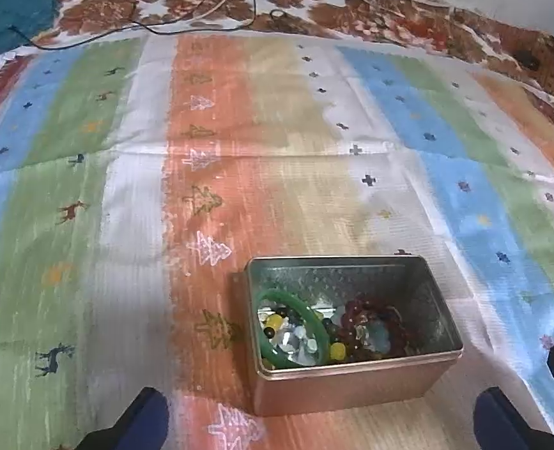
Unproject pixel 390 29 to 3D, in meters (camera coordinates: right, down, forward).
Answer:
(0.270, -0.511, 0.891)

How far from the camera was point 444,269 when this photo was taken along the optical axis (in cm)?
36.8

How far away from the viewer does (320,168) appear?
45.9 centimetres

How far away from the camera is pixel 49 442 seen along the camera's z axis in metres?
0.210

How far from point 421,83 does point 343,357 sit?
0.615 metres

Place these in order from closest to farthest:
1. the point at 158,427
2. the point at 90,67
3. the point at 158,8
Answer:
1. the point at 158,427
2. the point at 90,67
3. the point at 158,8

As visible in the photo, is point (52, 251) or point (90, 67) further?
point (90, 67)

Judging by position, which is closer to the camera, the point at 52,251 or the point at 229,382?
the point at 229,382

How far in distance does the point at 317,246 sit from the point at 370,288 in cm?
8.2

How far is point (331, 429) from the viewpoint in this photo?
0.811 ft

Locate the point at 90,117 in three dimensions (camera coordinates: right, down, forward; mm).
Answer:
(-255, -153, 483)

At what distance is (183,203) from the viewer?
39.0 cm

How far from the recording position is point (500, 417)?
8.1 cm

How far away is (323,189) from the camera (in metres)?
0.435

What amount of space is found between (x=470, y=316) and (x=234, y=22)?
75.2 centimetres

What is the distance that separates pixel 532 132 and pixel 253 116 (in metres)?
0.581

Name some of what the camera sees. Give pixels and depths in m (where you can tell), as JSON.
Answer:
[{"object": "striped cloth", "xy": [121, 221], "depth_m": 0.361}, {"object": "green bangle", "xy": [289, 330]}, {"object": "open metal tin", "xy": [346, 394], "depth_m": 0.242}]

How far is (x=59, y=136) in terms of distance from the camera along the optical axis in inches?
17.66
